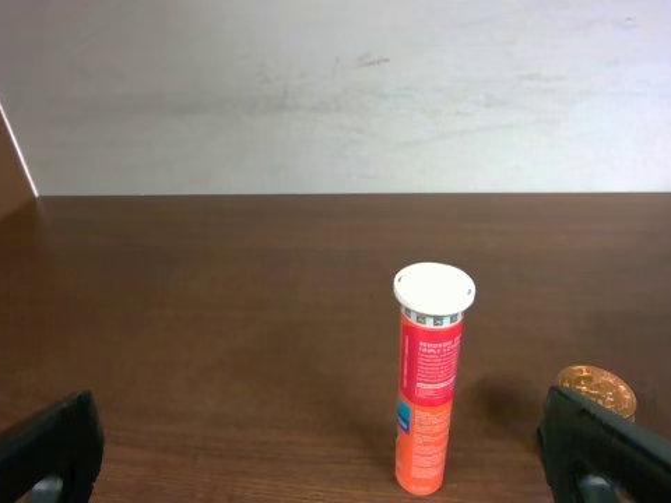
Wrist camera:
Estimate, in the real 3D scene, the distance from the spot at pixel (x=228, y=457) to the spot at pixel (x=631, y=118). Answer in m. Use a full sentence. Between the spot at pixel (x=228, y=457) and the spot at pixel (x=631, y=118), the distance is 0.57 metres.
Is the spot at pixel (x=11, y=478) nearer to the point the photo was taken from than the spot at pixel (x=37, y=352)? yes
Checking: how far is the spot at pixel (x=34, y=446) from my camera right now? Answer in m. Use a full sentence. The depth at the spot at pixel (x=34, y=446) is 0.07 metres.
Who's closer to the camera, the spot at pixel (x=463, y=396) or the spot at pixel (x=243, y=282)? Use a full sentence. Between the spot at pixel (x=243, y=282) and the spot at pixel (x=463, y=396), the nearer to the camera turns out to be the spot at pixel (x=463, y=396).
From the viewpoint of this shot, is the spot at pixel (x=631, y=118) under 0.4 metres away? no
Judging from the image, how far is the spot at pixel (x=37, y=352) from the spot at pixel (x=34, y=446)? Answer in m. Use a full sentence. Between the spot at pixel (x=37, y=352) and the spot at pixel (x=34, y=446), the distance is 0.37 metres.
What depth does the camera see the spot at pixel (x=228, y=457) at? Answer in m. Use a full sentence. From where the picture was taken, the spot at pixel (x=228, y=457) is about 0.28 metres away.
